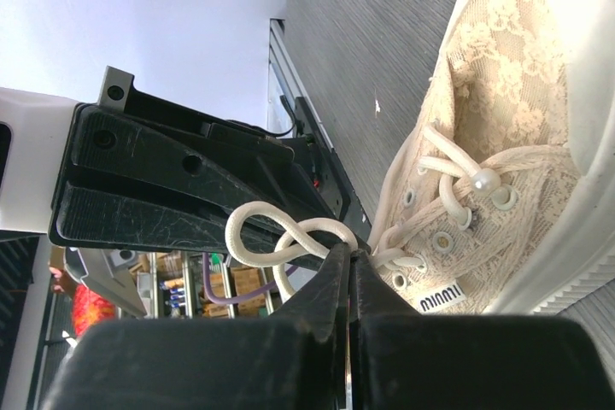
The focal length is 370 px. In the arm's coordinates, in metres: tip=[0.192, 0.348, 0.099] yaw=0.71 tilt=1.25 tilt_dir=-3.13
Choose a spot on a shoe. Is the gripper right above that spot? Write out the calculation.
Shoe: pixel (557, 166)
Spot straight below the gripper: (397, 247)
Offset right in the image ≈ 0.057 m
Offset up in the image ≈ 0.039 m
Image right, in the arm's axes = (cos(yaw), sin(yaw)) = (cos(0.71), sin(0.71)) = (0.758, 0.652)
Image up, in the arm's axes = (-sin(yaw), cos(yaw)) = (-0.652, 0.758)
Move = offset right × image right + offset up × image up = 0.057 × (0.758, 0.652) + 0.039 × (-0.652, 0.758) = (0.018, 0.067) m
Target = tip + move = (0.192, 0.348) + (0.018, 0.067) = (0.210, 0.415) m
Length of the move = √(0.018² + 0.067²) = 0.069 m
Lined up (within 0.02 m)? 0.069 ≥ 0.02, so no
